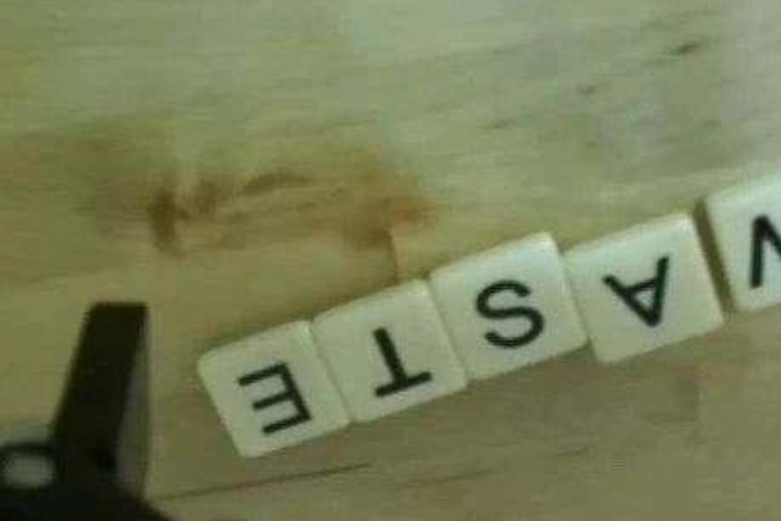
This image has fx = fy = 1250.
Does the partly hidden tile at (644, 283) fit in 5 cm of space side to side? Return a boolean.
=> true
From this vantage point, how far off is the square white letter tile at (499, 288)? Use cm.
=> 18.2 cm from the camera.
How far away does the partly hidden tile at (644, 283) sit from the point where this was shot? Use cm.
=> The depth is 18.0 cm.
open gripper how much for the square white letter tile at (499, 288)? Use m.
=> Around 0.018 m across.
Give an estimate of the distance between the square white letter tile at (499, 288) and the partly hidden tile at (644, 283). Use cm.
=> They're about 2.0 cm apart.
